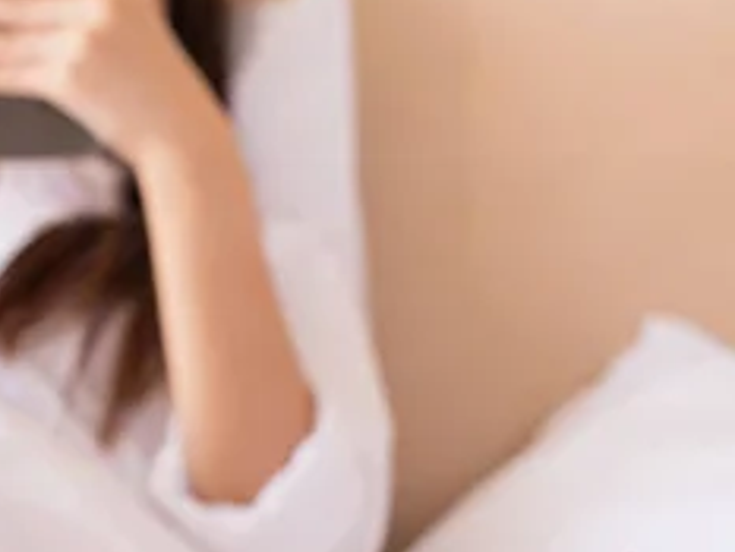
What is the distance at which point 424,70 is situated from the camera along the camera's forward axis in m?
1.46

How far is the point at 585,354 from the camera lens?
4.60 feet

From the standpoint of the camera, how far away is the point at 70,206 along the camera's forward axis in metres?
1.43

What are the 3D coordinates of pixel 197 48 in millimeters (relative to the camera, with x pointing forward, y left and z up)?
(1432, 105, 140)

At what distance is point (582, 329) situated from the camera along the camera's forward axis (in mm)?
1405

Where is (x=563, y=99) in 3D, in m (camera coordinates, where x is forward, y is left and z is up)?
(1.43, -0.12, 0.11)

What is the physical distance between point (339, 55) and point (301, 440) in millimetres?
309

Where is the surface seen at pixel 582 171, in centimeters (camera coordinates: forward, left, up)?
(142, -13, 6)

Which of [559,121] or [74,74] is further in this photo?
[559,121]

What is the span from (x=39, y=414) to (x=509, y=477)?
0.86 ft

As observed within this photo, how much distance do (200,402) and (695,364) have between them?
299 mm

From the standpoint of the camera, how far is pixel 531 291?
142 cm

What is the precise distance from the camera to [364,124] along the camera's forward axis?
4.81 feet

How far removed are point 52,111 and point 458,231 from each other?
326 millimetres

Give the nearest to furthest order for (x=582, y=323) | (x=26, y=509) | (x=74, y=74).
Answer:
(x=26, y=509), (x=74, y=74), (x=582, y=323)

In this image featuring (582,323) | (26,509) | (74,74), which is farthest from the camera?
(582,323)

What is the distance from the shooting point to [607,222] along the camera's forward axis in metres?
1.41

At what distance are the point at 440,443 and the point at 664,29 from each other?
286 millimetres

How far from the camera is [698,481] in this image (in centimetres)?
113

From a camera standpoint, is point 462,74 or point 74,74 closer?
point 74,74

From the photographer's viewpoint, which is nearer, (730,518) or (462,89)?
(730,518)

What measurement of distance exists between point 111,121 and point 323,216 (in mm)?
250

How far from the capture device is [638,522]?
1120 mm
